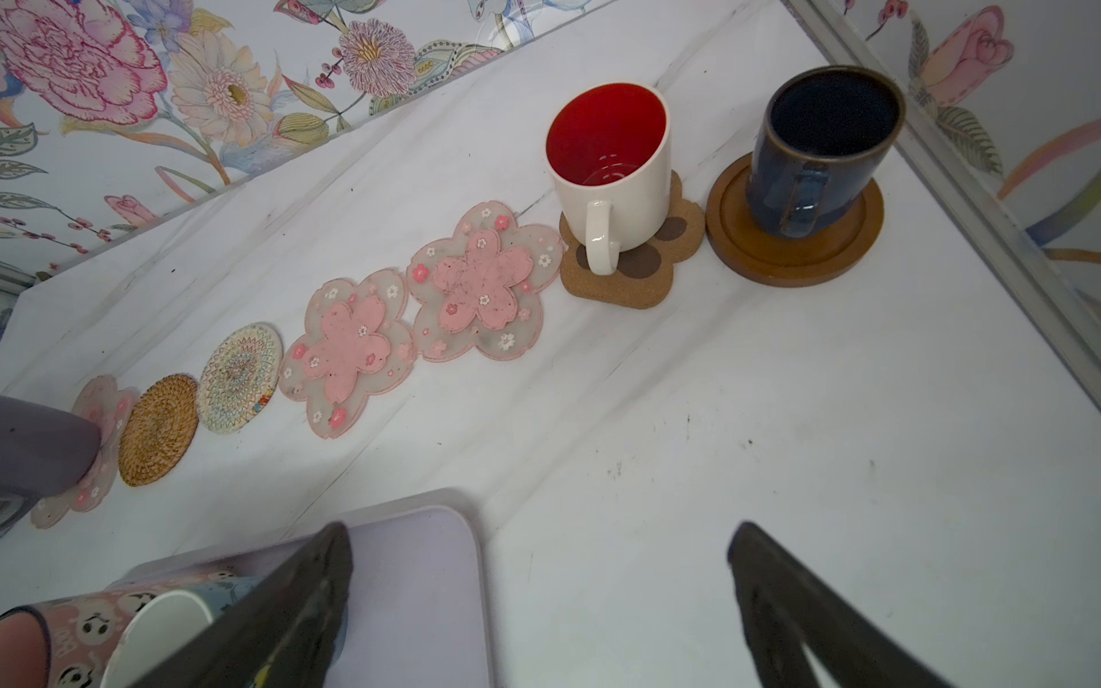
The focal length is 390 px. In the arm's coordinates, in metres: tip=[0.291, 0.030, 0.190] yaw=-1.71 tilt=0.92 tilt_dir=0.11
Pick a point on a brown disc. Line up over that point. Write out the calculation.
Brown disc: at (792, 256)
Where the gripper would land: (614, 518)
Error right in the image ≈ 0.136 m
Error up in the image ≈ 0.153 m
Image right, in the arm's axes = (cos(yaw), sin(yaw)) = (cos(-1.71), sin(-1.71)) = (-0.139, -0.990)
Image up, in the arm's axes = (-sin(yaw), cos(yaw)) = (0.990, -0.139)
Move = error right × image right + error up × image up = 0.136 × (-0.139, -0.990) + 0.153 × (0.990, -0.139) = (0.133, -0.156) m
Goal = tip + move = (0.291, 0.030) + (0.133, -0.156) = (0.424, -0.126) m
Length of the move = √(0.133² + (-0.156)²) = 0.205 m
Lined up already (within 0.02 m)? 0.205 ≥ 0.02, so no
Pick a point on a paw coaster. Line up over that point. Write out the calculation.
Paw coaster: at (594, 290)
Where the gripper would land: (614, 518)
Error right in the image ≈ -0.001 m
Error up in the image ≈ 0.153 m
Image right, in the arm's axes = (cos(yaw), sin(yaw)) = (cos(-1.71), sin(-1.71)) = (-0.139, -0.990)
Image up, in the arm's axes = (-sin(yaw), cos(yaw)) = (0.990, -0.139)
Move = error right × image right + error up × image up = -0.001 × (-0.139, -0.990) + 0.153 × (0.990, -0.139) = (0.152, -0.020) m
Goal = tip + move = (0.291, 0.030) + (0.152, -0.020) = (0.443, 0.010) m
Length of the move = √(0.152² + (-0.020)²) = 0.153 m
Lined up already (within 0.02 m)? 0.153 ≥ 0.02, so no
